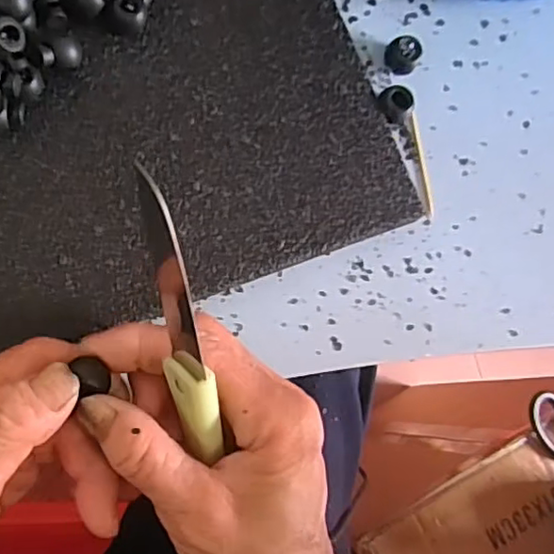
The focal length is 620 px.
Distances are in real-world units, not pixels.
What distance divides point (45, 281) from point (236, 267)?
85mm

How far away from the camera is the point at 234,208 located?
0.29m

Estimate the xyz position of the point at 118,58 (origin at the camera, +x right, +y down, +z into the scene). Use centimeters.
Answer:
(-7.5, -10.1, 29.1)

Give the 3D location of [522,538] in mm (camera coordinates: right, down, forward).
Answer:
(217, 235, 565)

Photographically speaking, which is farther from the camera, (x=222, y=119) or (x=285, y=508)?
(x=222, y=119)

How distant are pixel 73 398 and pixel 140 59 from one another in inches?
6.71

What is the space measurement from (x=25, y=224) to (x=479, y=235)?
0.22 m

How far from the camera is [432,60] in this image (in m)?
0.34

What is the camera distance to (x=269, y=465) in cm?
20.4

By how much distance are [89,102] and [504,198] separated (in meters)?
0.21

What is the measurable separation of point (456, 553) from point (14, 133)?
492 millimetres

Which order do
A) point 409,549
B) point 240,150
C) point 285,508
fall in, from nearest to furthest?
point 285,508 < point 240,150 < point 409,549

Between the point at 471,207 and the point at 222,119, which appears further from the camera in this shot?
the point at 471,207

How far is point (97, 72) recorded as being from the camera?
0.941 ft

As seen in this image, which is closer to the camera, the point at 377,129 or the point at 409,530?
the point at 377,129

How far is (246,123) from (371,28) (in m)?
0.09

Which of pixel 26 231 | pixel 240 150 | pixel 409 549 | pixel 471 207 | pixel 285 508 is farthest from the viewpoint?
pixel 409 549

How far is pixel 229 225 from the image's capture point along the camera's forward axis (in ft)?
0.93

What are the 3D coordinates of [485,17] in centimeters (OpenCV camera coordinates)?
(10.4, -13.1, 35.0)

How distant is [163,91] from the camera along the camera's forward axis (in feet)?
0.96

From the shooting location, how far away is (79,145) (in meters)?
0.28

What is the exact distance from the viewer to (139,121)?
0.29m

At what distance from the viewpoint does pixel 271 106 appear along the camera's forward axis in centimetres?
30.3
